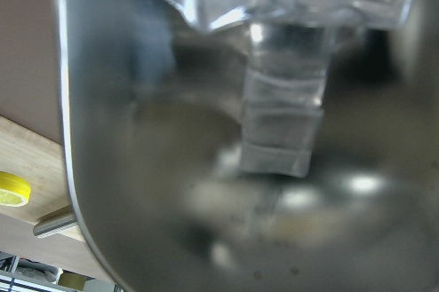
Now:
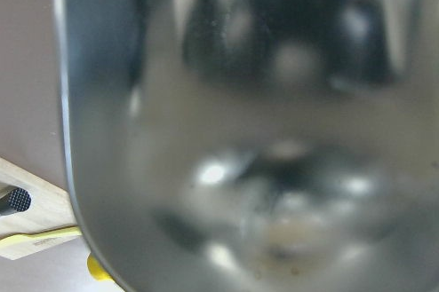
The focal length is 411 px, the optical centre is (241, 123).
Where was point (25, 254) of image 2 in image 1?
hidden
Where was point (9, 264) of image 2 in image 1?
hidden
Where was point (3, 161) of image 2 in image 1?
hidden
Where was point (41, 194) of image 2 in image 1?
hidden
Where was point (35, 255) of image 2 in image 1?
hidden
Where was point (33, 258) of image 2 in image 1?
hidden
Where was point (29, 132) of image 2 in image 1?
hidden
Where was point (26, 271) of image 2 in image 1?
hidden
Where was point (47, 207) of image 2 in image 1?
hidden
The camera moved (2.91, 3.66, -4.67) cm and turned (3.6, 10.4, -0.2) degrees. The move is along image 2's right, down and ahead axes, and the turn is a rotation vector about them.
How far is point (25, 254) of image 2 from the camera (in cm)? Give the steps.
Match in image 1: hidden, so can't triangulate
Estimated depth ≈ 72.1 cm
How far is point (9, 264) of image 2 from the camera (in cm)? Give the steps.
Match in image 1: hidden, so can't triangulate
Estimated depth ≈ 78.8 cm
